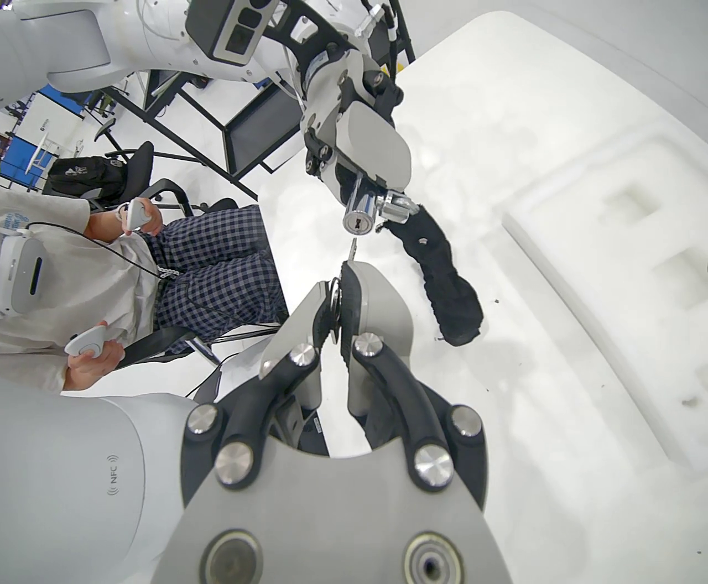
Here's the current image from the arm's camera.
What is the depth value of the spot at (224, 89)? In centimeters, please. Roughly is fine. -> 218
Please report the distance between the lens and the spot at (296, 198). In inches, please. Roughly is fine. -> 21
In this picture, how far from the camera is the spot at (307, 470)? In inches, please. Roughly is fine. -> 2
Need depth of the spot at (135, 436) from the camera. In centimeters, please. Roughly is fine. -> 29
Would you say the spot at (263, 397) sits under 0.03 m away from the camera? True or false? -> False.
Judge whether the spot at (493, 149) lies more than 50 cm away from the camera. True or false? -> False.
